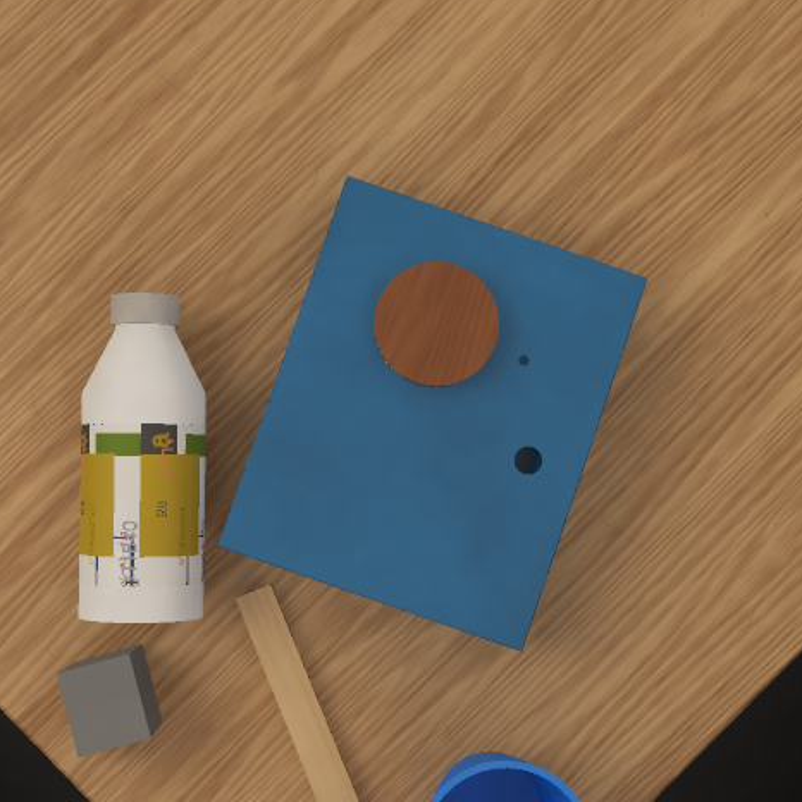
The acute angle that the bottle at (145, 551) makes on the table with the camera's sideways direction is 90°.
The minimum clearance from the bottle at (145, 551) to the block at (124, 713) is 1.5 centimetres.
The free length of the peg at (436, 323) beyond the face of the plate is 0.8 centimetres.
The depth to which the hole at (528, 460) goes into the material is 2.0 centimetres.
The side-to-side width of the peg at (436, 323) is 5.3 centimetres.
